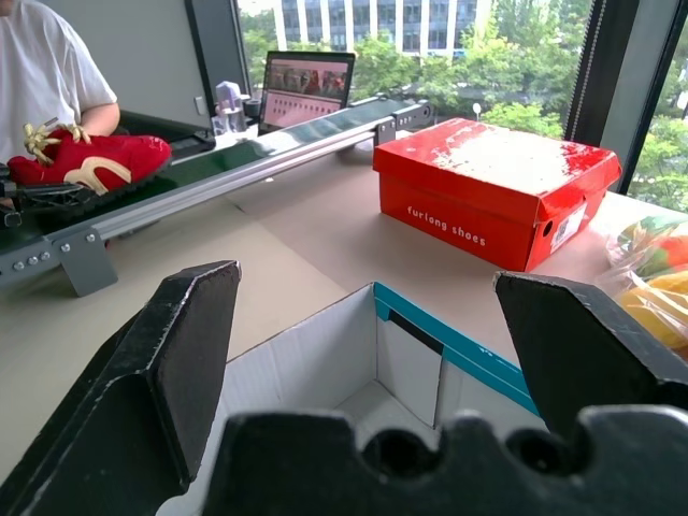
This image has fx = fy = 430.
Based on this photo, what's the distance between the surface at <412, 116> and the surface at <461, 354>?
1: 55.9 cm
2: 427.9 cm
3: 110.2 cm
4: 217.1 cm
1
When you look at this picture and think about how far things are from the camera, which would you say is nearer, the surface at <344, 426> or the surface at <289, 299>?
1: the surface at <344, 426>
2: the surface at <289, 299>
1
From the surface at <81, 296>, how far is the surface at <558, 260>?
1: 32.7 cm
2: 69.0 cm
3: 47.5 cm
3
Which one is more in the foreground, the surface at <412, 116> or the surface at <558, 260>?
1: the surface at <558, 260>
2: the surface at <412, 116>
1
